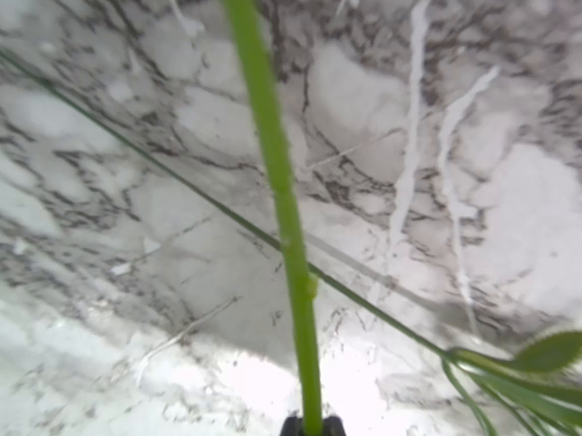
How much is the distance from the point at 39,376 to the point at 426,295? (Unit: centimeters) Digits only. 11.2
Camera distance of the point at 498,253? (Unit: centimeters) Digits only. 9.6
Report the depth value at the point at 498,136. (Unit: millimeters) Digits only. 87
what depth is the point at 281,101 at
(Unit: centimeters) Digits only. 8.2
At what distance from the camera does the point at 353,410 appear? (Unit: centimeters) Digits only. 10.8
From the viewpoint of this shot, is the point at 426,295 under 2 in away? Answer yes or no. no
